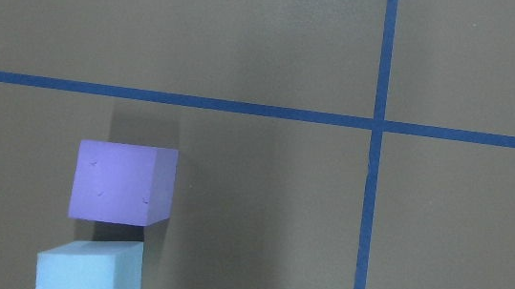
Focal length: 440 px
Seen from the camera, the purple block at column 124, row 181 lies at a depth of 338mm.
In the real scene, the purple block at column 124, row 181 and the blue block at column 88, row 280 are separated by 76mm, point to point.
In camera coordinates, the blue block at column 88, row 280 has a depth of 326mm.
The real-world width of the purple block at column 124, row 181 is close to 77mm.
